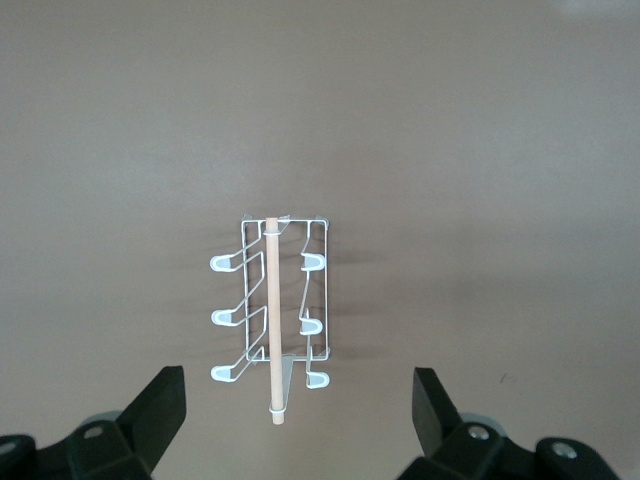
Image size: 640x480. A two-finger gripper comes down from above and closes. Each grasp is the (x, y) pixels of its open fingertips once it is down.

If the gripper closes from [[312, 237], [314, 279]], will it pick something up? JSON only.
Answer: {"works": true}

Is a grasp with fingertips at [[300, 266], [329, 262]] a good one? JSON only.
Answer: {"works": true}

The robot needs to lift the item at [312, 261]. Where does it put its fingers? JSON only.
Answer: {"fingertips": [[293, 255], [331, 259]]}

